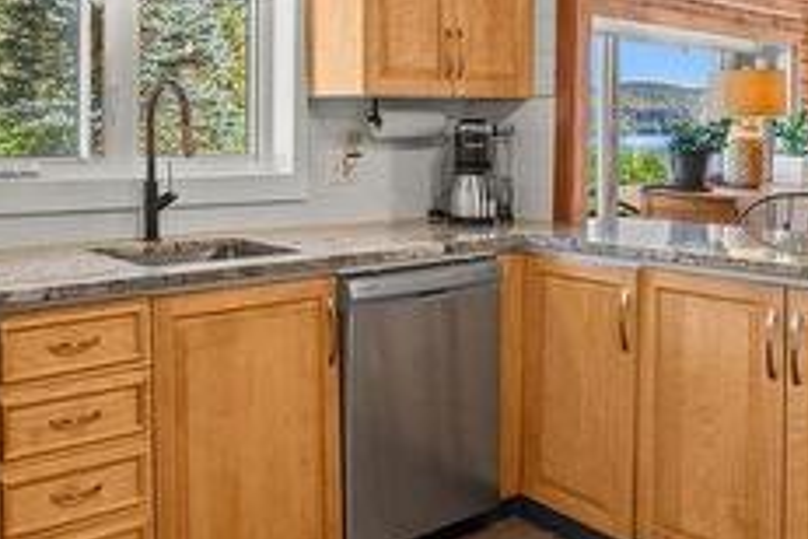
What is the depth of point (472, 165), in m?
3.283
